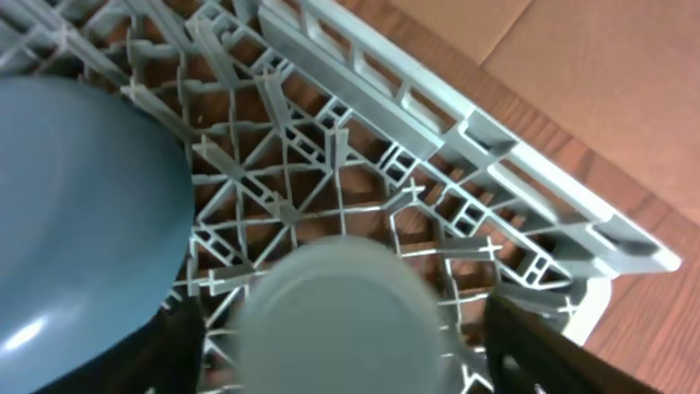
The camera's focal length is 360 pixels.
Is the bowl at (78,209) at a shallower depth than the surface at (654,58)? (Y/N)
Y
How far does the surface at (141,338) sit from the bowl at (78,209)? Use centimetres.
12.2 cm
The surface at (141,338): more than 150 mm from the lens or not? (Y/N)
N
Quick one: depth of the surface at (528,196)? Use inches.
9.1 in
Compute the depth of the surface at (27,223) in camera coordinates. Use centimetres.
15.9 cm
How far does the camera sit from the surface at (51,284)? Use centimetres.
14.9 cm
